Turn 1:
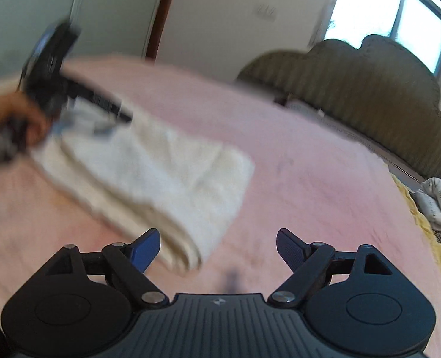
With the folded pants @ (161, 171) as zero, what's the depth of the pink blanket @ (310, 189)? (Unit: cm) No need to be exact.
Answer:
9
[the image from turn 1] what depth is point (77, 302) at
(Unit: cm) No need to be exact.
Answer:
5
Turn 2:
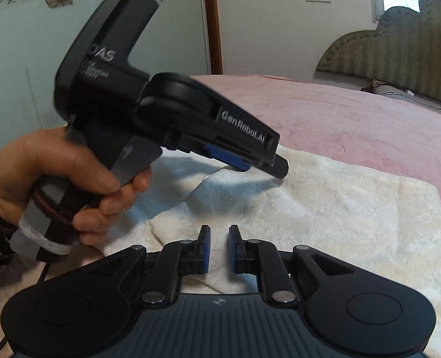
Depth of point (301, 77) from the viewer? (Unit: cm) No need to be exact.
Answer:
136
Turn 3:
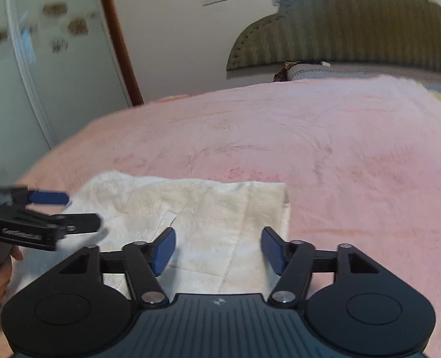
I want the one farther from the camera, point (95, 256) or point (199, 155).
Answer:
point (199, 155)
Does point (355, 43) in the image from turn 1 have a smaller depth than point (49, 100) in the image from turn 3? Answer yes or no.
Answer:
no
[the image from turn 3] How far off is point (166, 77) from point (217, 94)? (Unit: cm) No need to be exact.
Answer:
107
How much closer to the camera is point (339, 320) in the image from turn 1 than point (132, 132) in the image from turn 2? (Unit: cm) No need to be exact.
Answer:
8
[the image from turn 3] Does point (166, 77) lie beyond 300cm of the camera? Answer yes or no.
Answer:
no
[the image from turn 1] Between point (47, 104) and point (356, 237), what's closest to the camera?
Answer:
point (47, 104)
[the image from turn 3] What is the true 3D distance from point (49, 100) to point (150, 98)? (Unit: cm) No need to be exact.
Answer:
86
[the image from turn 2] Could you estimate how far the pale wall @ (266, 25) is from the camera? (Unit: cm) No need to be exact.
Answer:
128
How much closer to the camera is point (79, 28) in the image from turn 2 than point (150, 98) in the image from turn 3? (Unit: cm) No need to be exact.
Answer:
98
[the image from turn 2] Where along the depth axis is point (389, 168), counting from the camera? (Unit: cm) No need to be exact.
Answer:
23
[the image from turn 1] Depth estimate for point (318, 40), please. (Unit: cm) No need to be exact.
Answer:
125
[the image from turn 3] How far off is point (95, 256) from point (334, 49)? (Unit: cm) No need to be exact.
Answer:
152
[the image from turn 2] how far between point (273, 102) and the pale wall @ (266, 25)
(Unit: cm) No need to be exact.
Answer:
125
